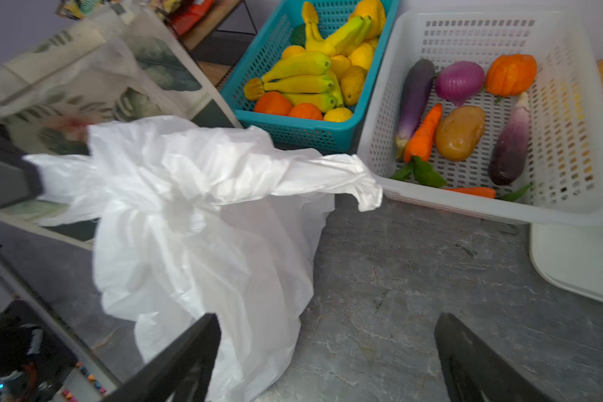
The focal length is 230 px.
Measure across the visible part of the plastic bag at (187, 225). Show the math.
Physical size: about 25.1 cm
Endpoints: (65, 155), (311, 296)
Apparent size = sqrt((311 - 65)^2 + (296 - 155)^2) = 284 px
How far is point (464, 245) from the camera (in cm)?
32.7
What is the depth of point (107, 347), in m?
0.356
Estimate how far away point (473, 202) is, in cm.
24.9
